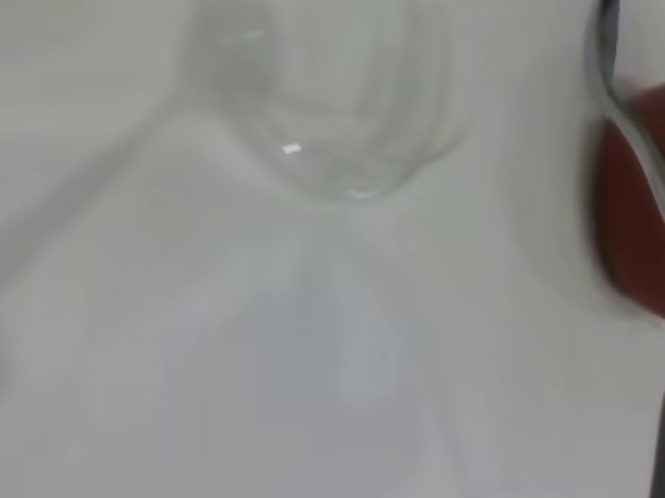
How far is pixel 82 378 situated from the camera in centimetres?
21.9

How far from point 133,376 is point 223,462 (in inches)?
1.35

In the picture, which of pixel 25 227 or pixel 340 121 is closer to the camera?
pixel 25 227

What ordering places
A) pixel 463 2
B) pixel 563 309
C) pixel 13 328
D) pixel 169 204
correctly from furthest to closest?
pixel 563 309, pixel 463 2, pixel 169 204, pixel 13 328

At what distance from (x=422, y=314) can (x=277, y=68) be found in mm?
88

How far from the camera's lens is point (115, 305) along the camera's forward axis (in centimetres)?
22.5

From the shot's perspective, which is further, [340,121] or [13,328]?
[340,121]

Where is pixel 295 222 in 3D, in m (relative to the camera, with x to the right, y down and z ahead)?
(-0.009, -0.007, 0.266)

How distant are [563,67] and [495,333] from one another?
0.331 ft

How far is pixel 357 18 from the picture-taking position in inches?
11.16

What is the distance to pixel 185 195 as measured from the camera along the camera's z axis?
0.24 metres

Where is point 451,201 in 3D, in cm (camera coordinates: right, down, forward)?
(3.6, -1.4, 31.8)

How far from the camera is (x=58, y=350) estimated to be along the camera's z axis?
0.21 metres

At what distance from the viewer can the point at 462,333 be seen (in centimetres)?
32.3

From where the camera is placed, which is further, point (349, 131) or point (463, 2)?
point (463, 2)

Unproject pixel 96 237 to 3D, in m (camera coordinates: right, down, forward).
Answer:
(-0.048, -0.002, 0.221)

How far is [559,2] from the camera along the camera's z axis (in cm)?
36.7

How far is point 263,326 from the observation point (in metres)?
0.26

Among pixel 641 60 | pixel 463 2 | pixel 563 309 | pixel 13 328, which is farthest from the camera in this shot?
pixel 641 60

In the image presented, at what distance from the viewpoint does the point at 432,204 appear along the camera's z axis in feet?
1.02

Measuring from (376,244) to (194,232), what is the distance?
6.6 centimetres

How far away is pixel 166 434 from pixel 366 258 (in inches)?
3.09

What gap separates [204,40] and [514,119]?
0.14 meters
